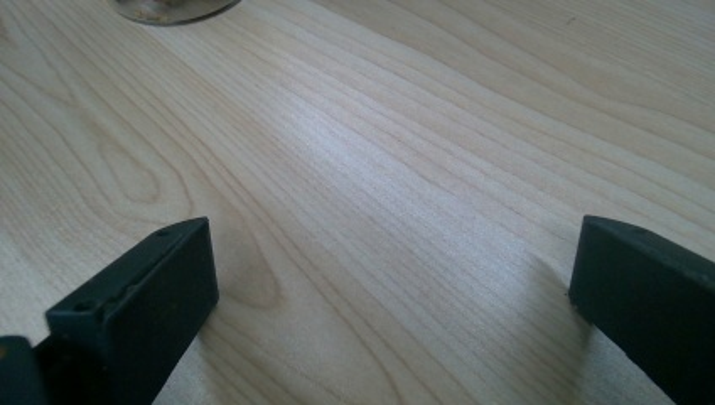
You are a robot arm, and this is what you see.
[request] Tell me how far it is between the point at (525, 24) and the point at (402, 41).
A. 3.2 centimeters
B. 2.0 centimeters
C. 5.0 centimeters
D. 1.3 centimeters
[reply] C
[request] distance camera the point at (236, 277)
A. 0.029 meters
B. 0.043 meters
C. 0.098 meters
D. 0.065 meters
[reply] C
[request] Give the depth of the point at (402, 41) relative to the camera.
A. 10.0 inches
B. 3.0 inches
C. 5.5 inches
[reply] C
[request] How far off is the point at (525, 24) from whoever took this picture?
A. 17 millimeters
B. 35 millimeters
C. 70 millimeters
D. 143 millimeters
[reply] D
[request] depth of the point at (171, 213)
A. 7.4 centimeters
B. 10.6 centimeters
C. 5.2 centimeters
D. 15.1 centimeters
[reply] B
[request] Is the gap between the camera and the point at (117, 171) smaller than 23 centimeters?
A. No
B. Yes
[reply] B
